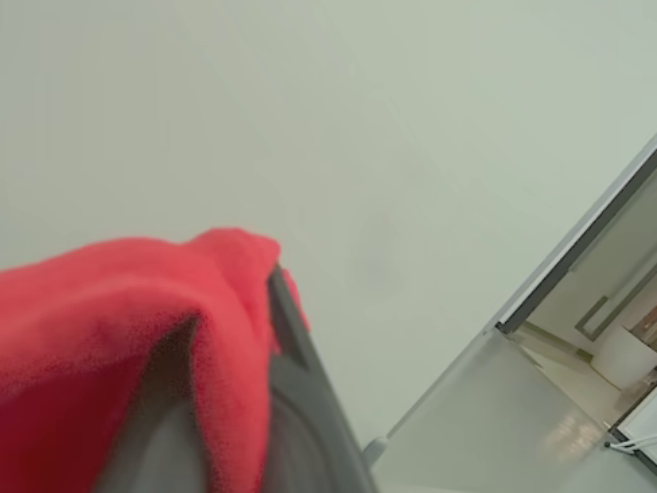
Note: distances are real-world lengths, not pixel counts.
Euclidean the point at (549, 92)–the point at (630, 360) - 4.022 m
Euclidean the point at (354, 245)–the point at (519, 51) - 0.312 m
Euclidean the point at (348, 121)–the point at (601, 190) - 0.540 m
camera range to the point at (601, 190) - 1.123 m
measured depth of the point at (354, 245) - 0.899 m
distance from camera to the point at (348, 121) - 0.765 m
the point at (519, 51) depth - 0.842 m
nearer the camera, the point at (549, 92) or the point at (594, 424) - the point at (549, 92)
